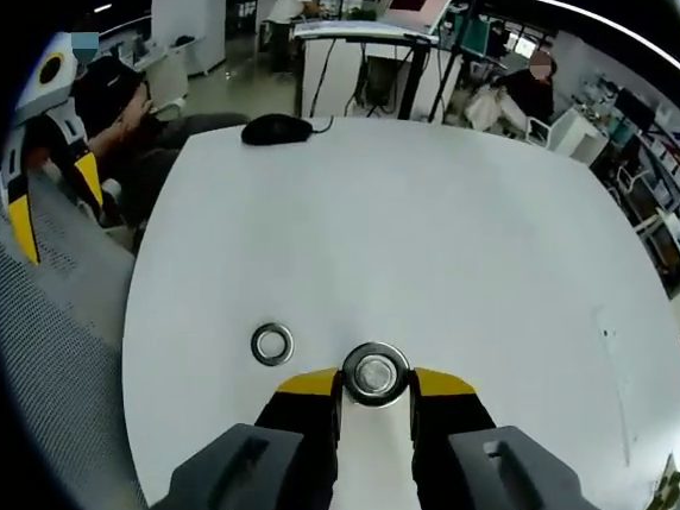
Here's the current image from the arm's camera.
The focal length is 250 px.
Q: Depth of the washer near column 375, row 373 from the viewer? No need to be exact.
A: 12cm
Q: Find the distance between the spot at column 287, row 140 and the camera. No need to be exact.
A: 36cm
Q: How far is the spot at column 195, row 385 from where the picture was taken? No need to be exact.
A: 17cm
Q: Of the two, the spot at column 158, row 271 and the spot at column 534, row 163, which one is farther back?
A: The spot at column 534, row 163
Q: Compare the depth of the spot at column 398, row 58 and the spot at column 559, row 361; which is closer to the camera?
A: The spot at column 559, row 361
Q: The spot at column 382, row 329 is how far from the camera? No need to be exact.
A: 21cm
